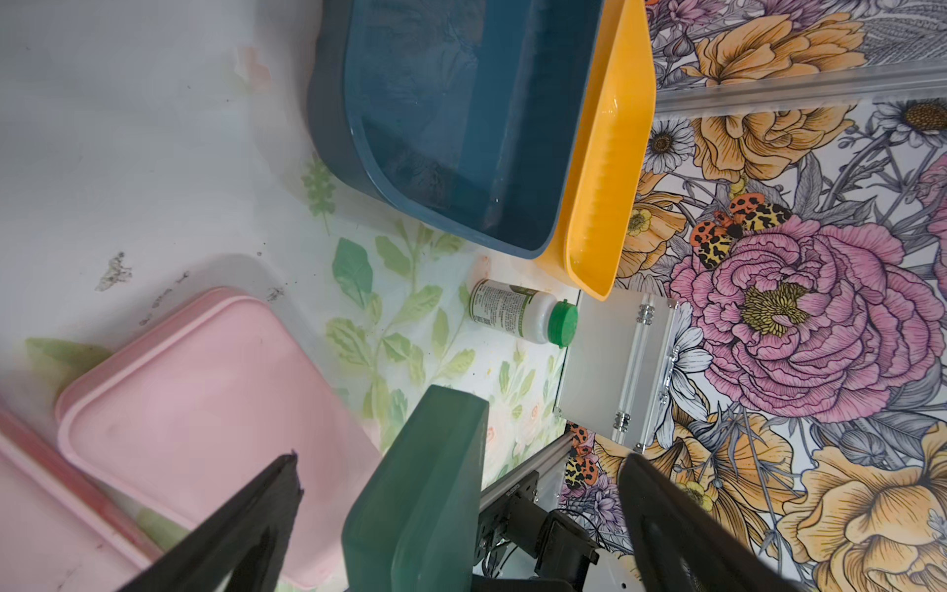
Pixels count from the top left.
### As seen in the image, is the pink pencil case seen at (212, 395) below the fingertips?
no

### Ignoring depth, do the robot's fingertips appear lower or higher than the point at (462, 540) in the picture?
higher

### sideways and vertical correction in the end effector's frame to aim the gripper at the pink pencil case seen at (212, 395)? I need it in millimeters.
118mm to the left / 25mm down

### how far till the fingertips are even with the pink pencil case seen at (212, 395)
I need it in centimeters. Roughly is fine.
6cm

